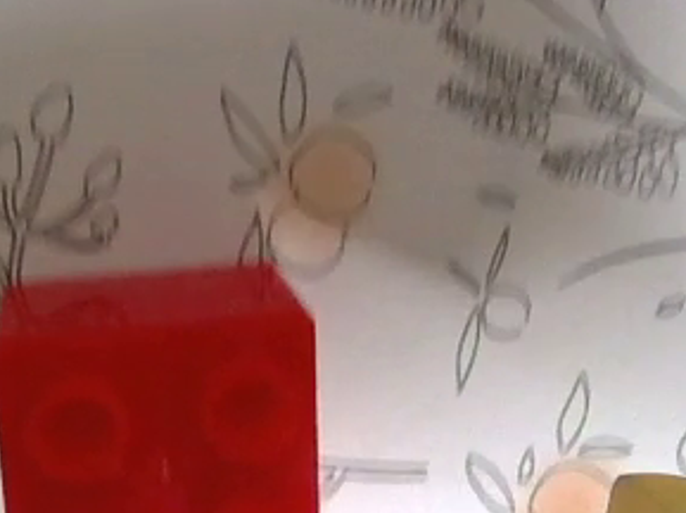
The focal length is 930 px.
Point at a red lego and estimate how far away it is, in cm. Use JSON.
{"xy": [155, 393], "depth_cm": 9.2}
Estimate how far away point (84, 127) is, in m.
0.10
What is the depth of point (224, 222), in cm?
10.8
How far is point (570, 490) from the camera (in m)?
0.12
